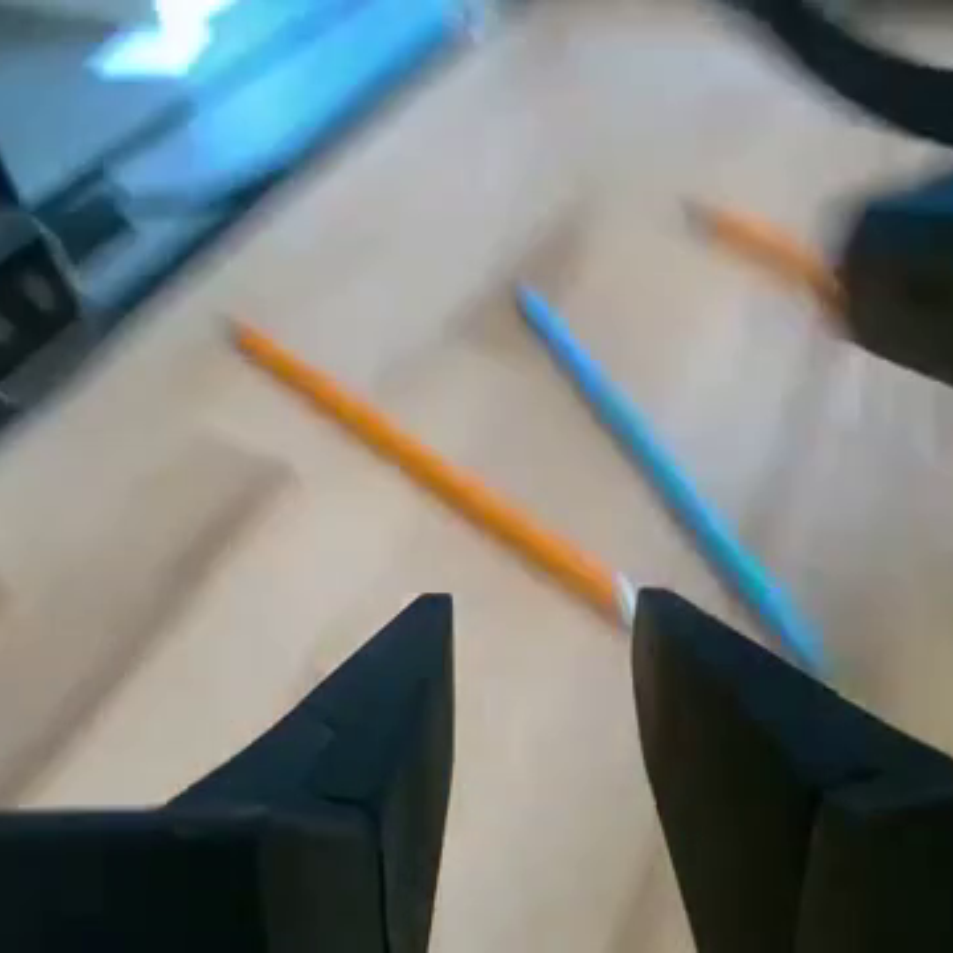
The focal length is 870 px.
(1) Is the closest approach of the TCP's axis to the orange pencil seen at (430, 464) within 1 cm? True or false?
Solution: false
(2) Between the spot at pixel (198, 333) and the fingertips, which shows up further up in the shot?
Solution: the spot at pixel (198, 333)
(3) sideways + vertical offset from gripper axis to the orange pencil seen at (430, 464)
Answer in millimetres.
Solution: left: 18 mm, down: 26 mm
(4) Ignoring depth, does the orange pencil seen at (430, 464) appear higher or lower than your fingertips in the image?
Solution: higher
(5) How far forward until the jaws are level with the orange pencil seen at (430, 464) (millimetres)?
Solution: 137 mm
